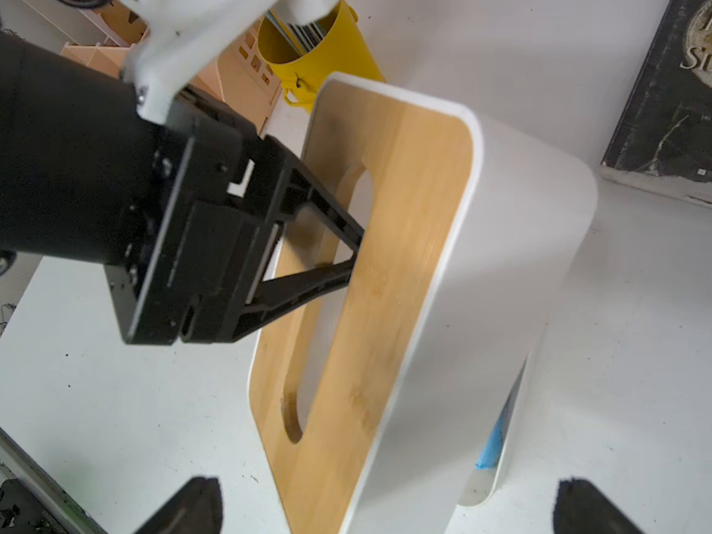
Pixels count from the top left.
### how far forward along the gripper's pointing direction is the yellow pencil cup at pixel column 340, row 53 relative to the finger tips
(A) 28.7 inches (B) 9.8 inches (C) 14.0 inches (D) 20.0 inches
(C)

### If the end effector should aim straight at the yellow pencil cup at pixel column 340, row 53, what in-plane move is needed?
(A) 1.5 inches to the left / 3.2 inches up (B) 1.5 inches to the left / 3.2 inches down (C) 1.5 inches to the right / 3.2 inches down (D) 1.5 inches to the right / 3.2 inches up
(A)

